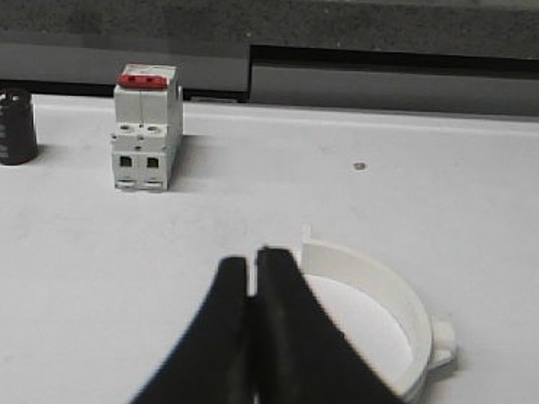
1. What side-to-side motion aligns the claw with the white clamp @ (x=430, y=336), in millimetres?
81 millimetres right
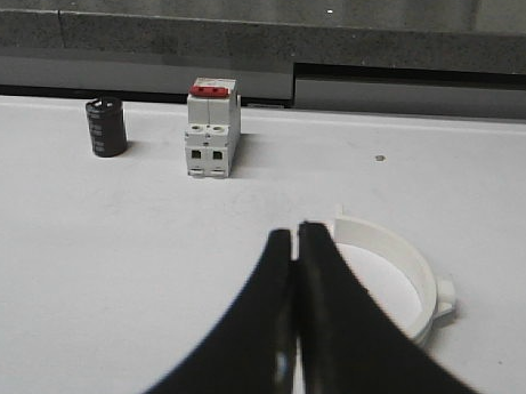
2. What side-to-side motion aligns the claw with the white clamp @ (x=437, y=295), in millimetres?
83 millimetres right
